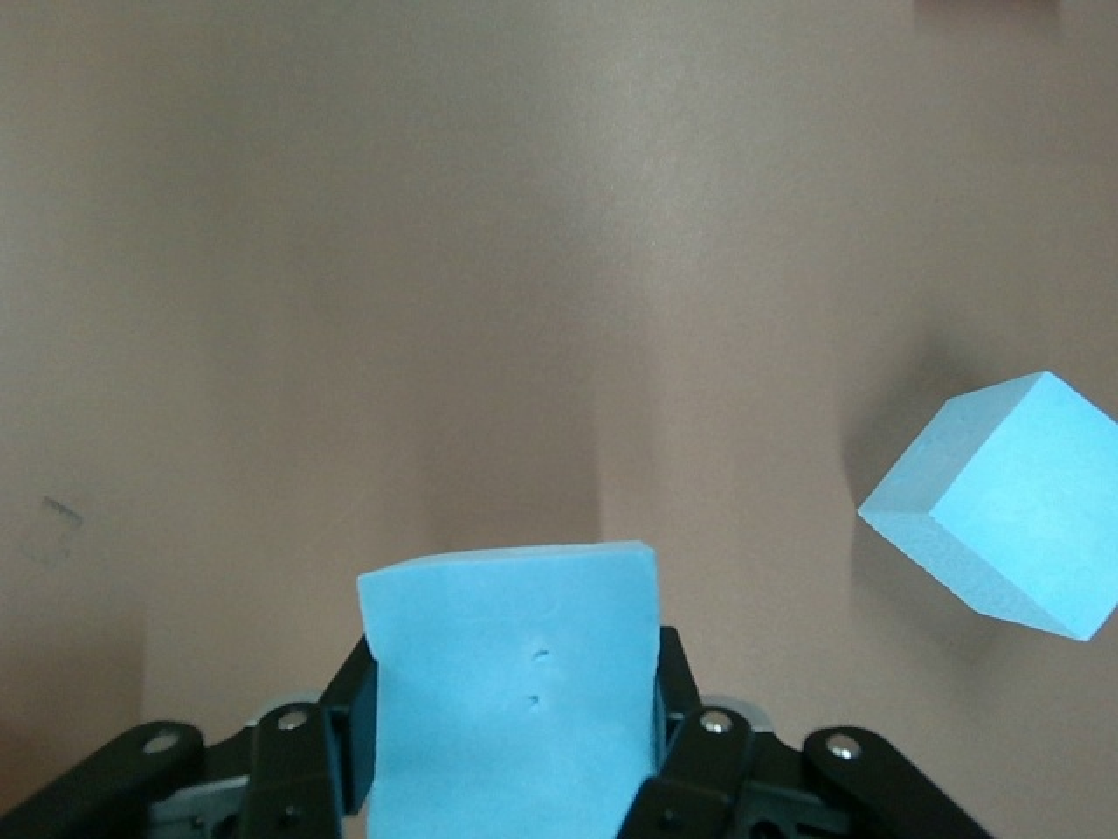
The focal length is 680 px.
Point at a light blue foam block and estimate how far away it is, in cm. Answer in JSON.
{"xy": [517, 654], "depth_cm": 13.5}
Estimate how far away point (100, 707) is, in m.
0.27
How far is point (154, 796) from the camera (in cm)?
9.9
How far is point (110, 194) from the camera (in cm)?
29.4
